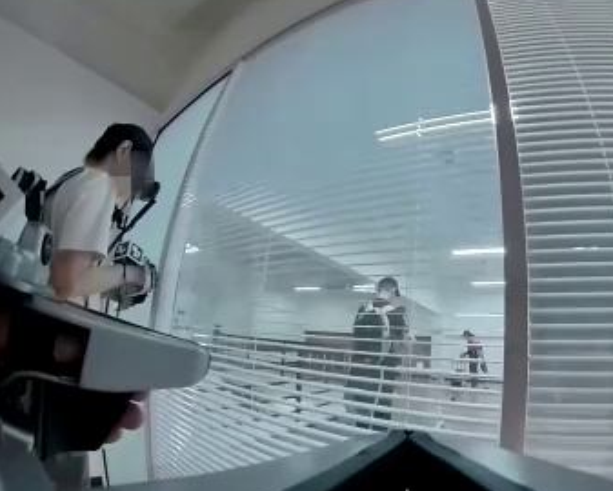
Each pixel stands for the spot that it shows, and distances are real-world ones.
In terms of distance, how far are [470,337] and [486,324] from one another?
2.8 cm

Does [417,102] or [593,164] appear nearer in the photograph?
[593,164]

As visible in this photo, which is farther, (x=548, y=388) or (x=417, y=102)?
(x=417, y=102)

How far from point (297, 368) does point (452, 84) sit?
0.609m

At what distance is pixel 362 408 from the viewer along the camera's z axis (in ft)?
1.224

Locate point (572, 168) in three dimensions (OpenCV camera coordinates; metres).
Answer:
(0.355, -0.130, 0.266)

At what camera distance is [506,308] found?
271mm

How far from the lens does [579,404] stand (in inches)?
6.92

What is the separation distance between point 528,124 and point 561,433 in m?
0.457

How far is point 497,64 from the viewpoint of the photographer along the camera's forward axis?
1.302ft

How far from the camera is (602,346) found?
17.9cm

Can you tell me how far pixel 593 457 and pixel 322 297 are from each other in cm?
47.5

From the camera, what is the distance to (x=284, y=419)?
0.470 m

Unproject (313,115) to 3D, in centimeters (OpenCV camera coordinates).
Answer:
(0.5, -31.7, 67.3)

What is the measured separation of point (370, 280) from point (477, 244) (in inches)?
7.05

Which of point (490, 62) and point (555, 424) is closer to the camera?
point (555, 424)

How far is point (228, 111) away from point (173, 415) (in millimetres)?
1005

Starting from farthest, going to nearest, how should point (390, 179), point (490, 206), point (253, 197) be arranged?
point (253, 197) > point (390, 179) > point (490, 206)

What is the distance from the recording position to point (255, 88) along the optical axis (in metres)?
0.955

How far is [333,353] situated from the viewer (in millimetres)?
438

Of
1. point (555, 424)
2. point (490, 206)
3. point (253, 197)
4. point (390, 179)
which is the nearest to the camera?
point (555, 424)

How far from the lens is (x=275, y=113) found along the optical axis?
792 mm

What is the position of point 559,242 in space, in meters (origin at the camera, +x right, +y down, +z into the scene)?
(0.314, -0.017, 0.253)
